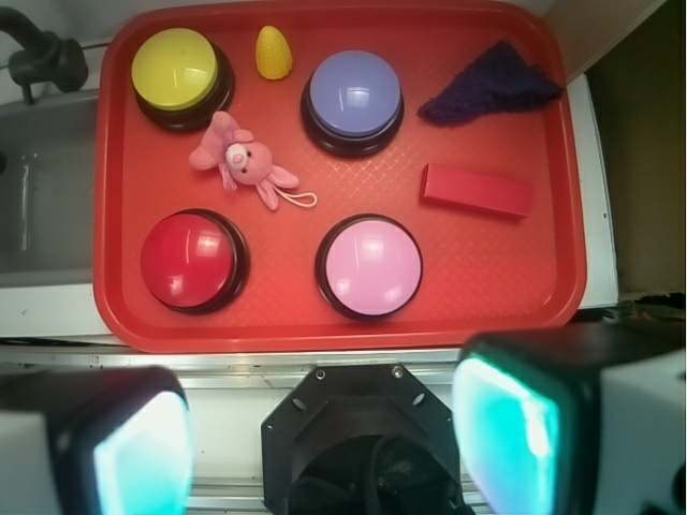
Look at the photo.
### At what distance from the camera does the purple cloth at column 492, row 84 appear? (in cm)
30.0

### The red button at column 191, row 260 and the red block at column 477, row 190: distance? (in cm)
23.9

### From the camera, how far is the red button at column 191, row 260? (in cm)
26.7

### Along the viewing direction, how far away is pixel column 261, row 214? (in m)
0.304

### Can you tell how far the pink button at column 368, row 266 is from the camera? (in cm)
27.3

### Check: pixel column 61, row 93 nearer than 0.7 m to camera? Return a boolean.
true

